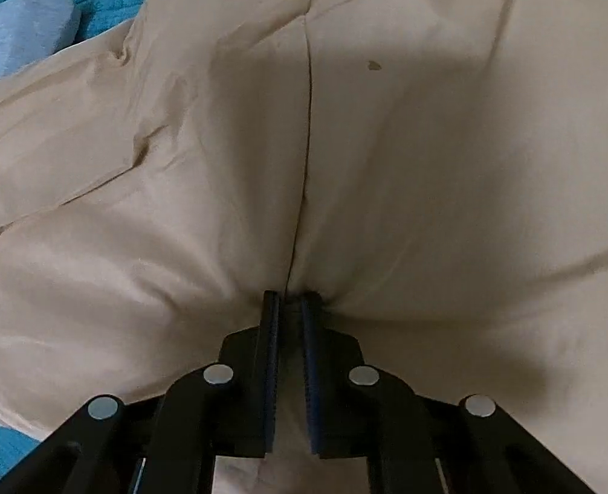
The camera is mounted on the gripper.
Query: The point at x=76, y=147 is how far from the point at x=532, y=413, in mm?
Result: Somewhere around 183 mm.
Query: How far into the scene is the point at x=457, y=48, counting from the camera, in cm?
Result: About 8.9 cm from the camera.
